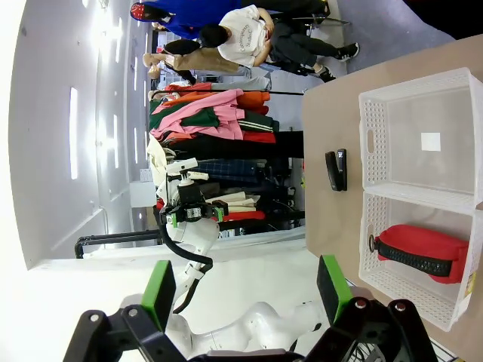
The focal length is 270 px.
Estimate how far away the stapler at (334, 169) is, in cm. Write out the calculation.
True size ≈ 6.0 cm
Edge pixels: (326, 170), (347, 169)
Size in the image = √((347 - 326)² + (170 - 169)²) = 21 px
Depth = focal length · true size / size in the image = 270 · 6.0 / 21 = 77.1 cm
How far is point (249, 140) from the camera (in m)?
1.89
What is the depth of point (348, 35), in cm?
182.6
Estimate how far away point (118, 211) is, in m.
4.55
